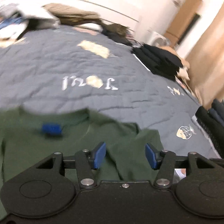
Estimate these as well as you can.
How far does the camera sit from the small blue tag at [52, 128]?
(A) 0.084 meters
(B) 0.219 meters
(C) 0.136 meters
B
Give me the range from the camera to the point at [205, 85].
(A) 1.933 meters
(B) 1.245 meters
B
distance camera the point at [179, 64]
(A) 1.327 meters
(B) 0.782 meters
B
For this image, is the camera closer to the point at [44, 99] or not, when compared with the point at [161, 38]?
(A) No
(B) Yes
B
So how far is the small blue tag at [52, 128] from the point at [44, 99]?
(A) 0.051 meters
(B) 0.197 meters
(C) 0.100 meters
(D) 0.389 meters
C
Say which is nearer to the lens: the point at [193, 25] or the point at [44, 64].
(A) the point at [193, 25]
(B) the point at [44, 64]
B
